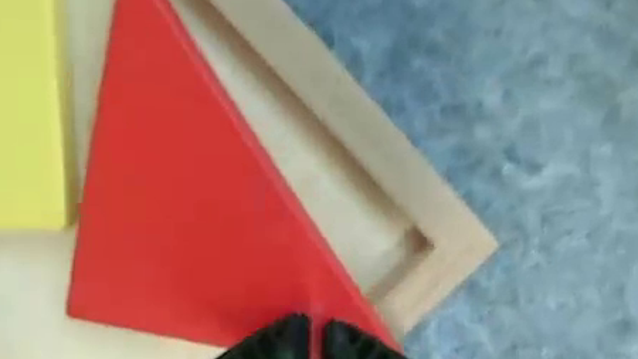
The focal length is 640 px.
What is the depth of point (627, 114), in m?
0.130
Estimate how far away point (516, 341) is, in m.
0.138
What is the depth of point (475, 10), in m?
0.123
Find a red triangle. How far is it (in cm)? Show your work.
Pixel: (202, 249)
Edges: (73, 275), (263, 149)
Apparent size = √((263 − 73)² + (275 − 149)²) = 228 px
True size ≈ 4.3 cm
Depth = focal length × true size ÷ apparent size = 640 × 4.3 ÷ 228 = 12.1 cm
